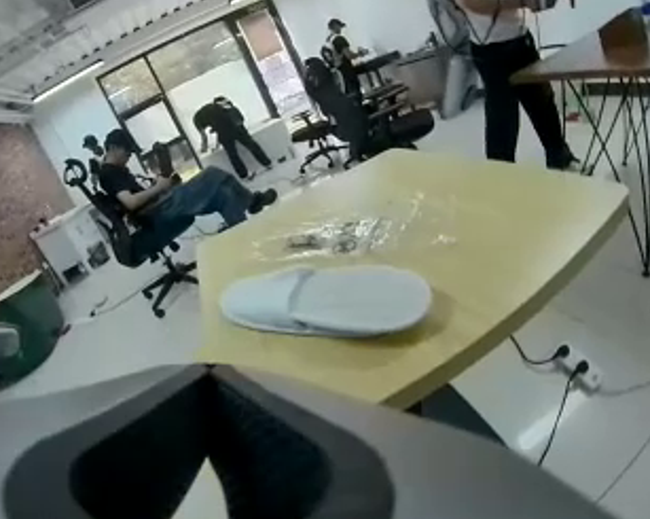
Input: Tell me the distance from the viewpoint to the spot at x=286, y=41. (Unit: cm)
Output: approx. 445.9 cm
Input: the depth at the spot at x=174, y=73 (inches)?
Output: approx. 155.4 in
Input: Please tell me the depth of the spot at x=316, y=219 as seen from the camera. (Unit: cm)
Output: approx. 68.6 cm
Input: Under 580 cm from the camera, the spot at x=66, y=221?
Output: yes
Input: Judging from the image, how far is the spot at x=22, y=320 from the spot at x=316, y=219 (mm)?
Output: approx. 2432 mm
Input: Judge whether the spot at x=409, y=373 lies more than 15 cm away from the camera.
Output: yes
